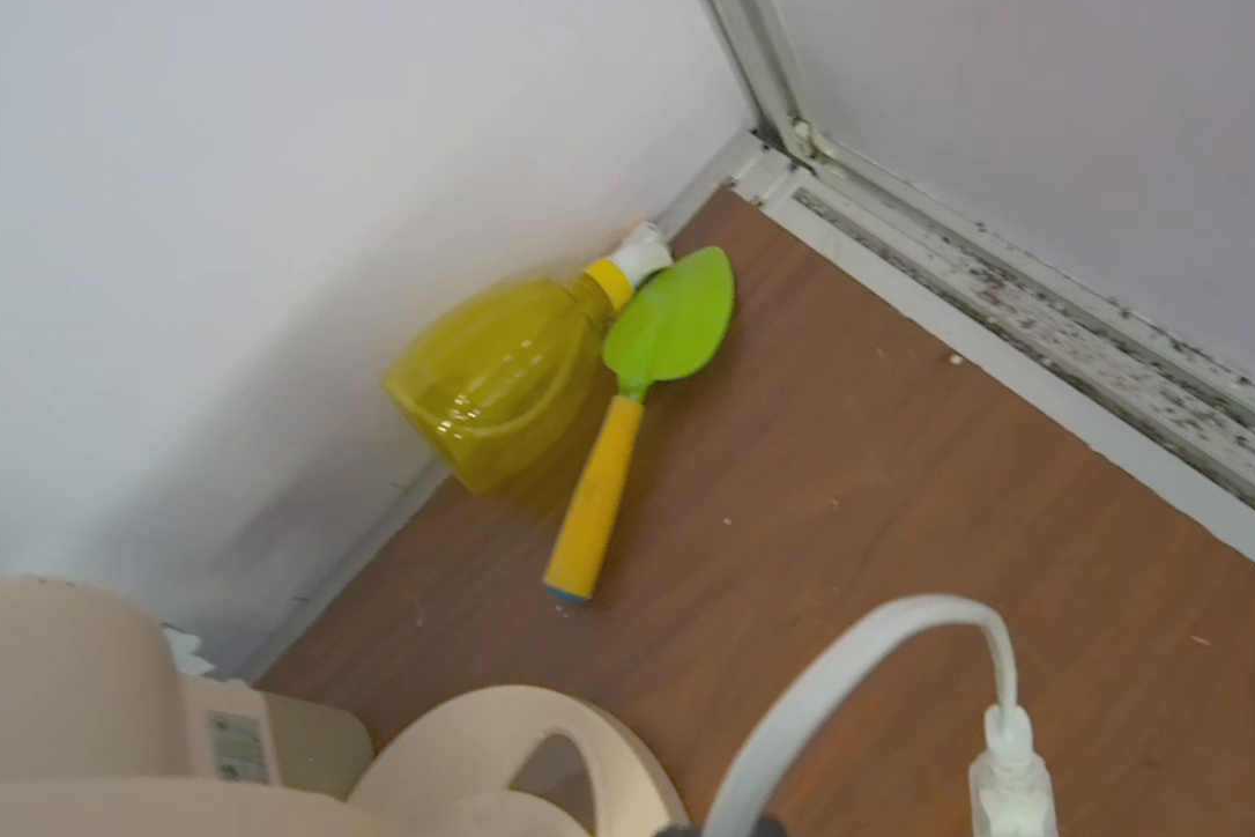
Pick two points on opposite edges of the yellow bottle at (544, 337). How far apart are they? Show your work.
True size ≈ 17.5 cm
Edge pixels: (429, 440), (662, 235)
Apparent size = √((662 − 429)² + (440 − 235)²) = 310 px
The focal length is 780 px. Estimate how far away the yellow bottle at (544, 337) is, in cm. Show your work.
Depth = focal length × true size ÷ apparent size = 780 × 17.5 ÷ 310 = 44.0 cm
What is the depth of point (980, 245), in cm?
43.5
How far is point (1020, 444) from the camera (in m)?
0.35
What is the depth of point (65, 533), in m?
0.40
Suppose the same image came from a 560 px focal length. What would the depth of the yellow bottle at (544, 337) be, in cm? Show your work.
Depth = focal length × true size ÷ apparent size = 560 × 17.5 ÷ 310 = 31.6 cm
